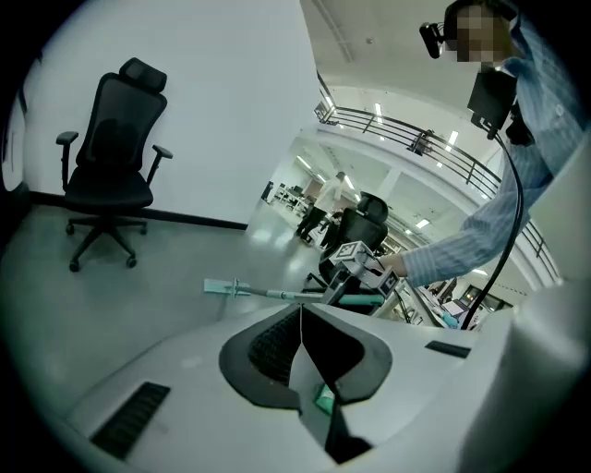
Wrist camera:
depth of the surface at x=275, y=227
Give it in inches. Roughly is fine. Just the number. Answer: 117
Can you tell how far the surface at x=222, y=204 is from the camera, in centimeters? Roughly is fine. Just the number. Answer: 148
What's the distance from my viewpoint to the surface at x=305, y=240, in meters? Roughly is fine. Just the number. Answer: 3.24
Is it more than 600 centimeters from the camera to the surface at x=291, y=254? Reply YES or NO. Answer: NO
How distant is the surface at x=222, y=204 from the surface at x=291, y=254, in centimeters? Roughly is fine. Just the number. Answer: 127
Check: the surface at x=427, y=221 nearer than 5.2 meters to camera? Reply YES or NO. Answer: YES
